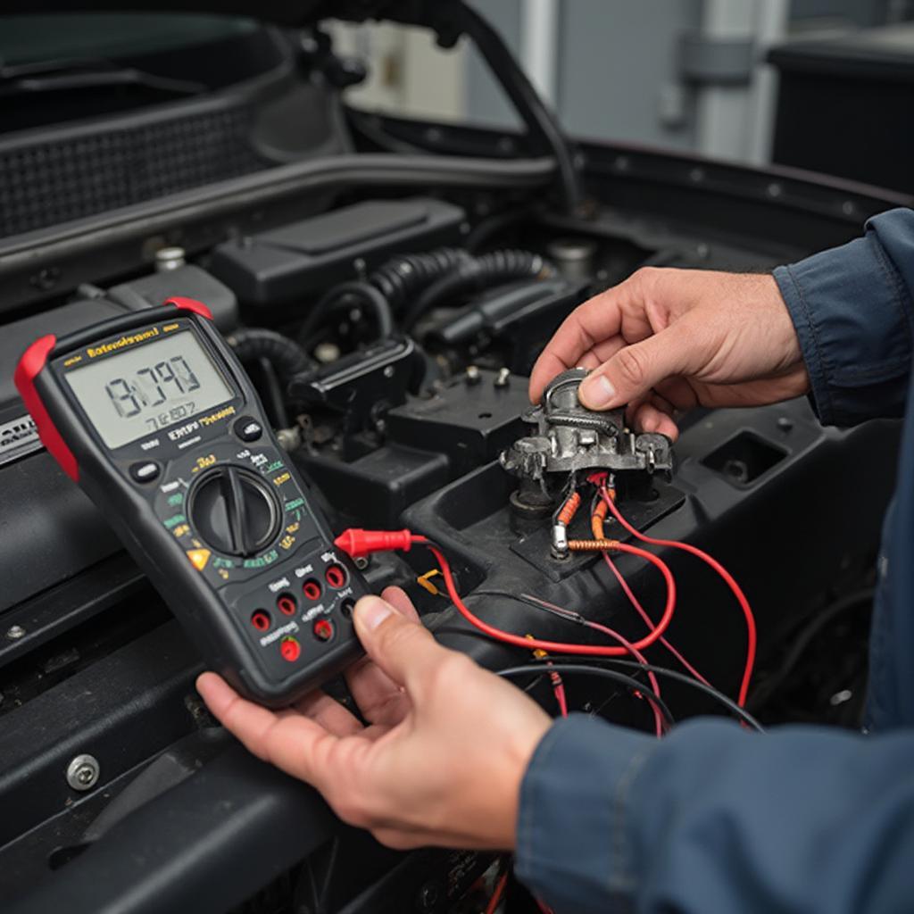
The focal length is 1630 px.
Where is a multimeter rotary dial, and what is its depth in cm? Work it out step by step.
Location: (234, 511)
Endpoints: (197, 480), (270, 543)
Size in the image = sqrt((270 - 197)**2 + (543 - 480)**2) = 96 px
True size ~ 4.4 cm
Distance from the camera = focal length * true size / size in the image = 1630 * 4.4 / 96 = 74.7 cm
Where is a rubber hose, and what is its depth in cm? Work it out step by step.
Location: (480, 278)
Endpoints: (403, 319), (538, 256)
Size in the image = sqrt((538 - 403)**2 + (319 - 256)**2) = 149 px
True size ~ 10.1 cm
Distance from the camera = focal length * true size / size in the image = 1630 * 10.1 / 149 = 110.5 cm
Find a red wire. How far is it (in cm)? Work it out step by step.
Location: (560, 644)
Endpoints: (451, 601), (672, 617)
Size in the image = sqrt((672 - 451)**2 + (617 - 601)**2) = 222 px
True size ~ 10.4 cm
Distance from the camera = focal length * true size / size in the image = 1630 * 10.4 / 222 = 76.4 cm
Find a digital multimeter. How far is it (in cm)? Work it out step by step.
Location: (198, 493)
Endpoints: (88, 328), (325, 679)
Size in the image = sqrt((325 - 88)**2 + (679 - 328)**2) = 424 px
True size ~ 19.3 cm
Distance from the camera = focal length * true size / size in the image = 1630 * 19.3 / 424 = 74.2 cm
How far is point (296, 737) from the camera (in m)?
0.695
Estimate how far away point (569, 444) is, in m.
0.819
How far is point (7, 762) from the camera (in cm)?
74.0
